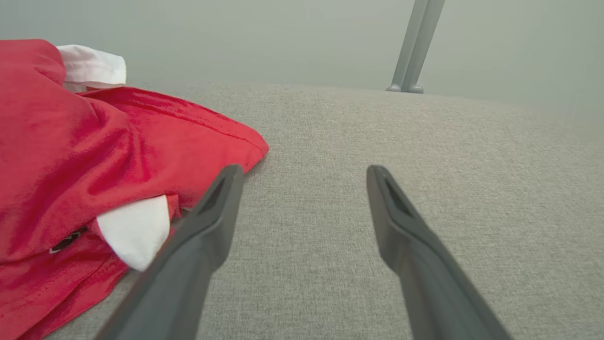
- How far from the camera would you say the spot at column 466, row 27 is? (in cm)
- It's about 60.2 centimetres away.
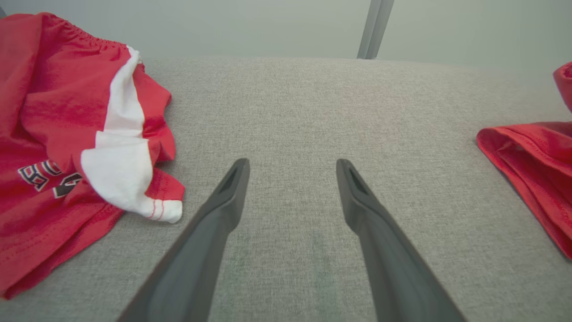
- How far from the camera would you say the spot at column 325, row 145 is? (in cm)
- It's about 19.1 centimetres away.
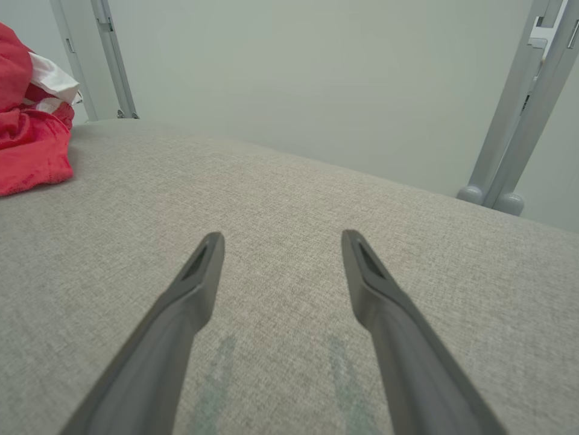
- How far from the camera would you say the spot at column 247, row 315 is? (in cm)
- It's about 14.5 centimetres away.
